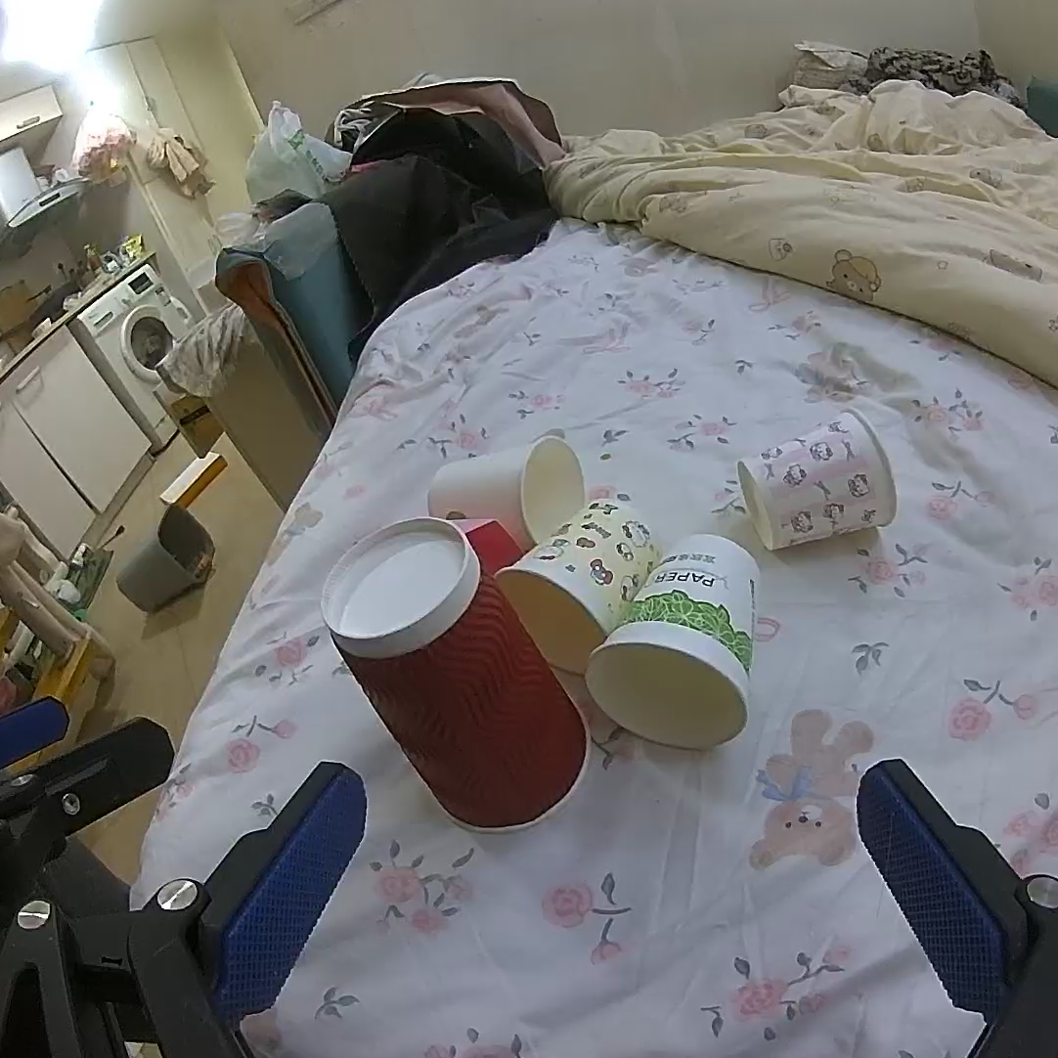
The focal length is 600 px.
i wonder if the green-labelled cup at x=684, y=650 is wider than 0.1 m No
Is the green-labelled cup at x=684, y=650 or the small pink patterned cup at x=819, y=492 the nearer one? The green-labelled cup
Depth estimate for the yellow patterned cup at x=581, y=582, please. 0.274 m
Before I go further, how long is the green-labelled cup at x=684, y=650? 0.096 m
